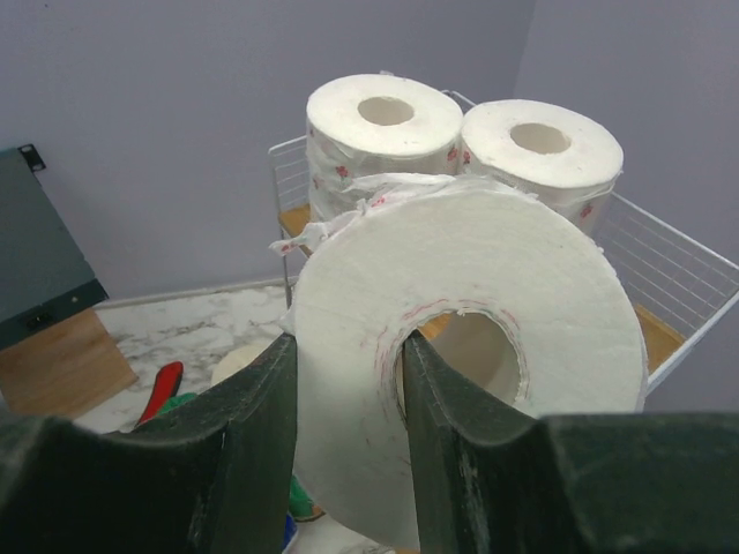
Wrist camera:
Input: Could you estimate how far the spot at [523, 39] is from the camera?
[A] 683 mm [B] 1447 mm [C] 469 mm [D] 994 mm
Output: A
Input: Check whether the spot at [102, 403] lies at a greater depth than the spot at [557, 189].
[A] Yes [B] No
Output: A
Input: Is the spot at [595, 189] in excess of 500 mm from the lens?
[A] No [B] Yes
Output: A
Input: What's the distance to the spot at [586, 336] from the camera position?
[A] 332 mm [B] 210 mm [C] 134 mm [D] 523 mm
Output: C
Input: I want to know how far the spot at [203, 189] is from the camera.
[A] 746 mm [B] 525 mm
Output: A
Input: Let me know the depth of the spot at [450, 372].
[A] 55 mm [B] 103 mm [C] 194 mm
Output: B
Input: Q: distance between the spot at [450, 372] and the spot at [203, 189]?
[A] 511 mm [B] 728 mm
Output: B
